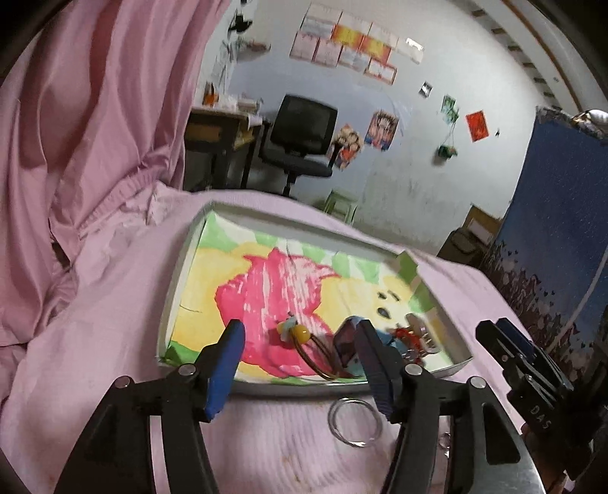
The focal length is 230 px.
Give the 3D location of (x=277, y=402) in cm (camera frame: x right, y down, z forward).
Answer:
(-1.7, 10.0, 15.0)

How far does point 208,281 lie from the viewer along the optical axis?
0.737 feet

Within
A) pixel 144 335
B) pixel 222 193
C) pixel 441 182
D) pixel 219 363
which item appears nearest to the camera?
pixel 219 363

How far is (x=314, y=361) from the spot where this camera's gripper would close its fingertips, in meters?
0.08

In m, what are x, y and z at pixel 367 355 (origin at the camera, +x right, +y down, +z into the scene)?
(0.029, 0.039, 0.093)

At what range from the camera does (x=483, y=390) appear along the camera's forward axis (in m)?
0.05

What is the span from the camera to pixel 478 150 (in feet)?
6.00

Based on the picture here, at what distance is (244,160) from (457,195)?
2.28m

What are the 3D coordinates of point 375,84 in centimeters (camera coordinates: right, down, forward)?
(66.4, -159.3, 153.8)

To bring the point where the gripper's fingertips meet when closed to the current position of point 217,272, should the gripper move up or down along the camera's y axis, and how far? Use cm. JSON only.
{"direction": "up", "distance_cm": 2.7}

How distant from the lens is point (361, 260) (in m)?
0.40

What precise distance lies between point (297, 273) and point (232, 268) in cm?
8.3

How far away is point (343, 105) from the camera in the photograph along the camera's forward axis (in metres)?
1.66

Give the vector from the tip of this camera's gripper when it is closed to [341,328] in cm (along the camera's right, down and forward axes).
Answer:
(3.8, 2.4, 7.8)

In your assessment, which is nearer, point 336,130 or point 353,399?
point 353,399

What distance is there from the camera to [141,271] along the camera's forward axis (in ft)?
0.67

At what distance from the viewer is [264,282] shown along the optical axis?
258 mm

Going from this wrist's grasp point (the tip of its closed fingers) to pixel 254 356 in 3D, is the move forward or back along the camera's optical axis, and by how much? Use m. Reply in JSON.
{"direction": "forward", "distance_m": 0.045}

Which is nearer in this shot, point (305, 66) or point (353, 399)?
point (353, 399)

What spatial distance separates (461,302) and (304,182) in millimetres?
1837

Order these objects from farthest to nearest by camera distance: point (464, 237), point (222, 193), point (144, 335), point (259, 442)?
point (464, 237)
point (222, 193)
point (144, 335)
point (259, 442)

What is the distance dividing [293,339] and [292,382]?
6.3 centimetres

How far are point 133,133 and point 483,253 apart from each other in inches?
73.29

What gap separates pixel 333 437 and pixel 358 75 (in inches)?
89.89

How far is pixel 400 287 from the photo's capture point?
0.37 meters

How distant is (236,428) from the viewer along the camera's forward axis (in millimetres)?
120

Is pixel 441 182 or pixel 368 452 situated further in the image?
pixel 441 182
